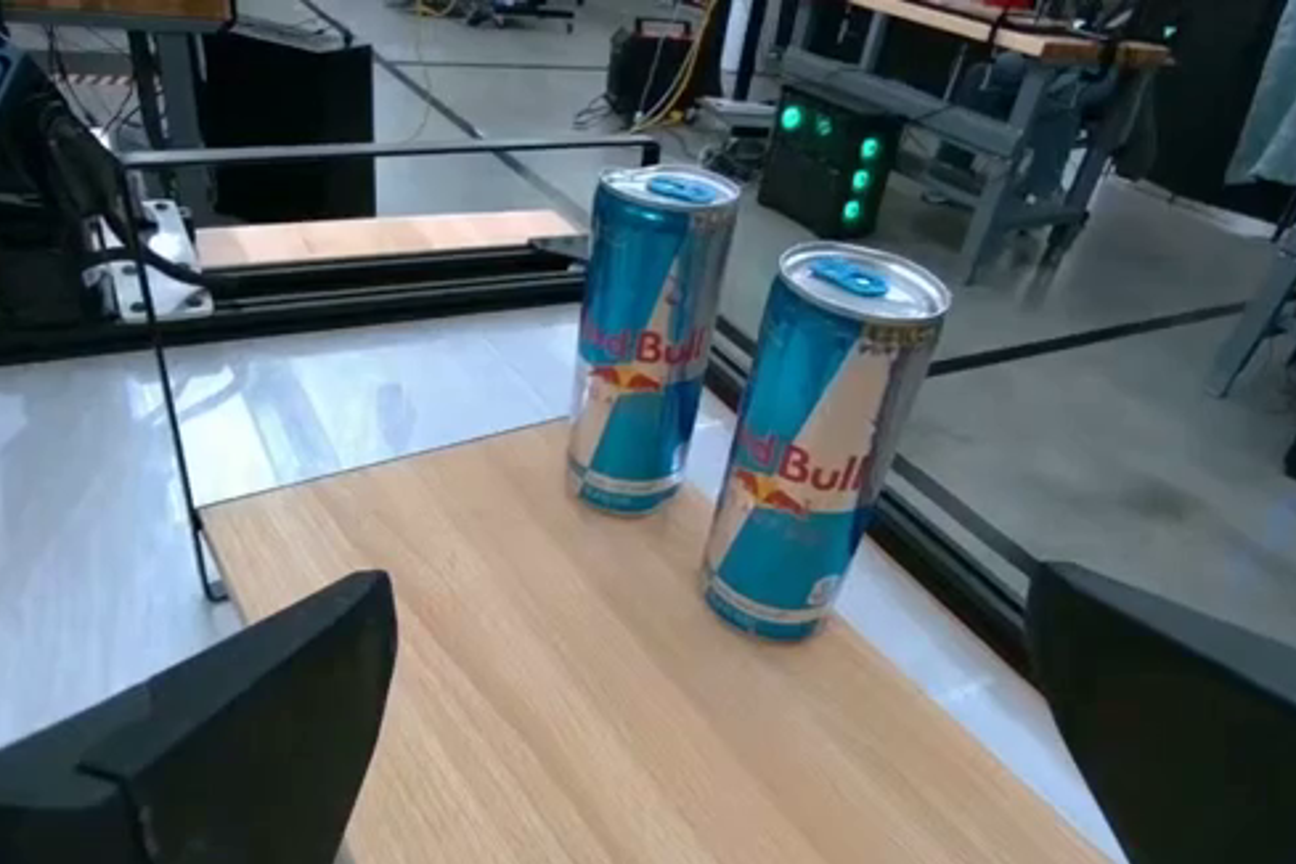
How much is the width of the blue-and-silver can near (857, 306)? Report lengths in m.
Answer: I'd put it at 0.051m.
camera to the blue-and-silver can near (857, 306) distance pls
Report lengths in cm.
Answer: 24.8cm or so.
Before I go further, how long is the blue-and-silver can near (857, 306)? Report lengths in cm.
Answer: Roughly 14.1cm.
